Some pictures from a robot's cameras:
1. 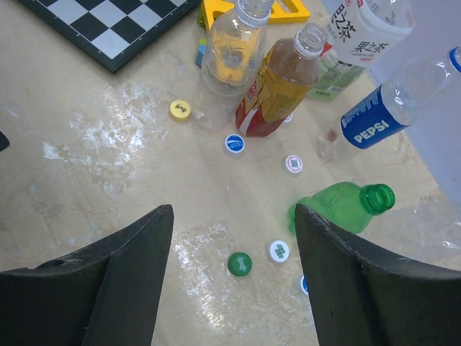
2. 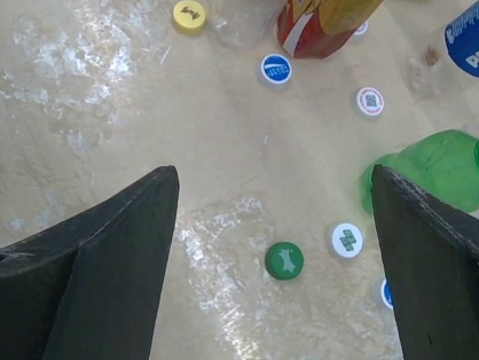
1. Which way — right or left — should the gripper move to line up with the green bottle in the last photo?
Right.
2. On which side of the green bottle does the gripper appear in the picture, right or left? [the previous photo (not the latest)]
Left.
